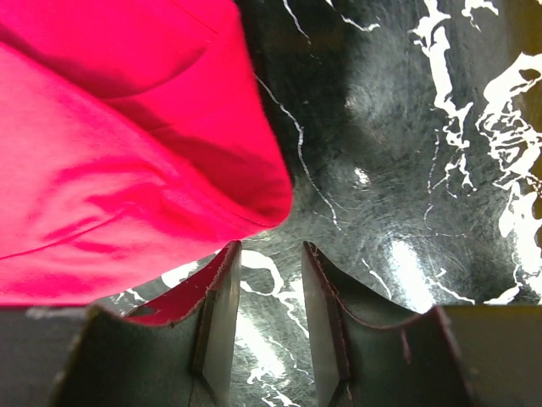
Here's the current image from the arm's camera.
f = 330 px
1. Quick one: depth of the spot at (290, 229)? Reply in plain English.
It's 16.8 cm away.
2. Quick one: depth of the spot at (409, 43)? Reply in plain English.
It's 12.2 cm away.
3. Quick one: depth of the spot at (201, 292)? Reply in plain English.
It's 9.0 cm away.
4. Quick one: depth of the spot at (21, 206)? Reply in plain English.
It's 15.8 cm away.
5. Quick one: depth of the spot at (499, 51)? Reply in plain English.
It's 12.1 cm away.
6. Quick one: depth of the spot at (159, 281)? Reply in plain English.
It's 19.2 cm away.
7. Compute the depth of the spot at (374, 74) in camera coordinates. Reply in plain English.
12.8 cm, roughly.
